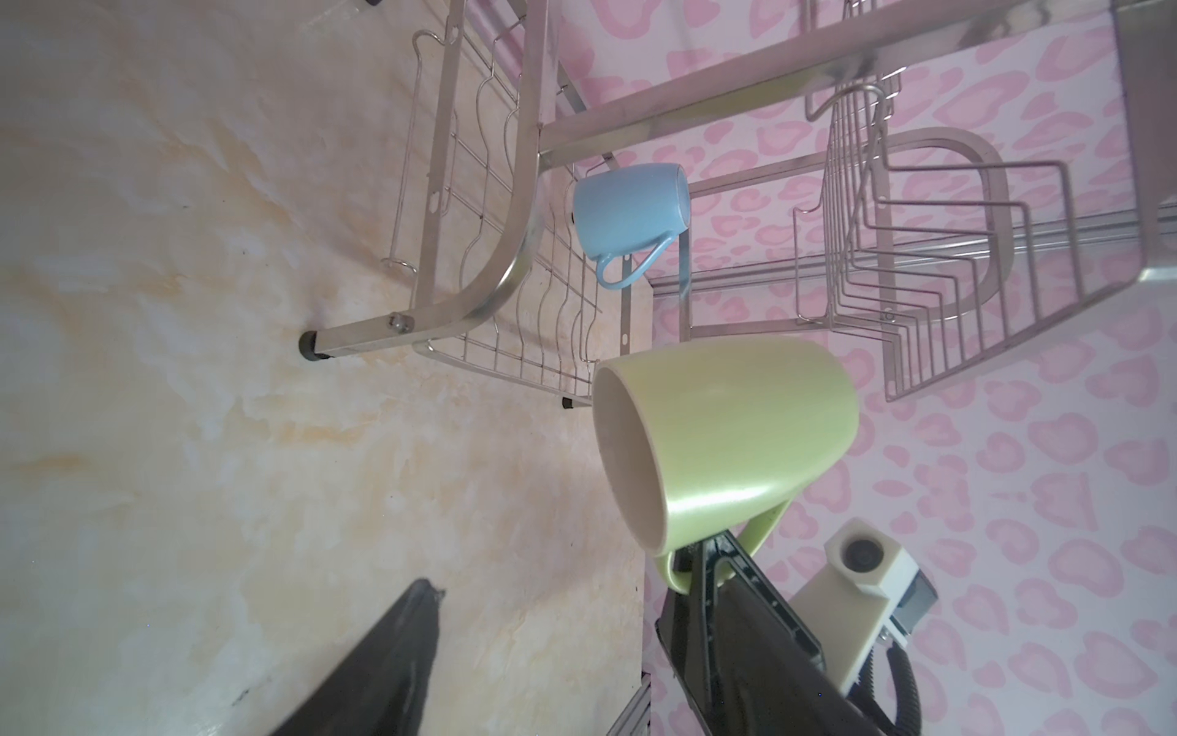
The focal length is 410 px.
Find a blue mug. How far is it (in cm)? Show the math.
Location: (631, 205)
Opposite edges: (580, 241), (689, 206)
Span in the image = √((689 - 580)² + (241 - 206)²) = 114 px
Physical span ≈ 11.2 cm
Distance = focal length × physical span / span in the image = 410 × 11.2 / 114 = 40.3 cm
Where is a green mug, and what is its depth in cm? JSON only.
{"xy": [725, 420], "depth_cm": 15.7}
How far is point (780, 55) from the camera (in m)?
0.130
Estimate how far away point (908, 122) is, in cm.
49.2
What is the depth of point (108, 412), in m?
0.162
